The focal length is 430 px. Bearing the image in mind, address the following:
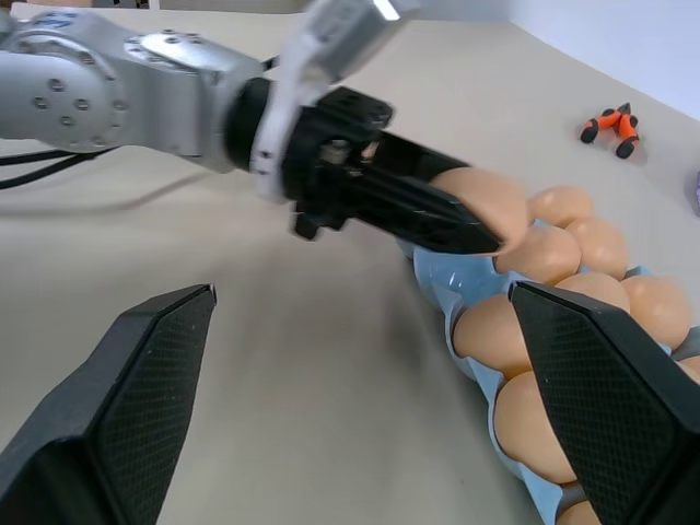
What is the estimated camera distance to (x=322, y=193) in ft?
0.644

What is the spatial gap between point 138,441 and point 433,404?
0.180m

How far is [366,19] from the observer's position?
16.6 cm

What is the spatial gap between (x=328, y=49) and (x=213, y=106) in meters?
0.064

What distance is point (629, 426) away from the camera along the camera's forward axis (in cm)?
6.3

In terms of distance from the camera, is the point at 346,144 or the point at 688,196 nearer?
the point at 346,144

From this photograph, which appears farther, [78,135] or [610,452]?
[78,135]

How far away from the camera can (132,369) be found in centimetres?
6.4

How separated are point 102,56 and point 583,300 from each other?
0.687ft

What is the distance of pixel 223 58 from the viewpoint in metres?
0.206

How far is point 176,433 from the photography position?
7.8 centimetres

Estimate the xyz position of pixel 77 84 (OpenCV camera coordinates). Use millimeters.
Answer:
(-117, -79, 189)

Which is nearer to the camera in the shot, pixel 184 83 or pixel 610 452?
pixel 610 452

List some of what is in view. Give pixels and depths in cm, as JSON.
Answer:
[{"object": "held egg", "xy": [480, 197], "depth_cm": 19.9}]

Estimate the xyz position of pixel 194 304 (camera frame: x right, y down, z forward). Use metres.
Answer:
(-0.031, 0.009, 0.090)

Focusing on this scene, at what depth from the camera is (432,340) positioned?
0.252 metres

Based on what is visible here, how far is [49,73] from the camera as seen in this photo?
0.611 feet

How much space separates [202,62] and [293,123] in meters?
0.055
